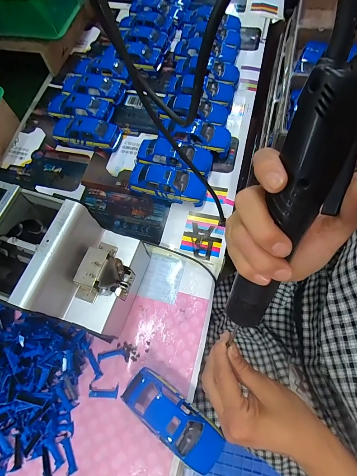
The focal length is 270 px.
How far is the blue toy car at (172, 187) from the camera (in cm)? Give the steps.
Opposite edges: (131, 174), (206, 193)
Physical size ≈ 12.9 cm
Size in pixels = √((206 − 131)² + (193 − 174)²) = 77 px
Distance from the camera = focal length × physical size / size in pixels = 270 × 12.9 / 77 = 45.2 cm
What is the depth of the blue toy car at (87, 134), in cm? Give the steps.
Opposite edges: (54, 127), (121, 139)
Physical size ≈ 12.6 cm
Size in pixels = √((121 − 54)² + (139 − 127)²) = 68 px
Distance from the camera = focal length × physical size / size in pixels = 270 × 12.6 / 68 = 50.0 cm
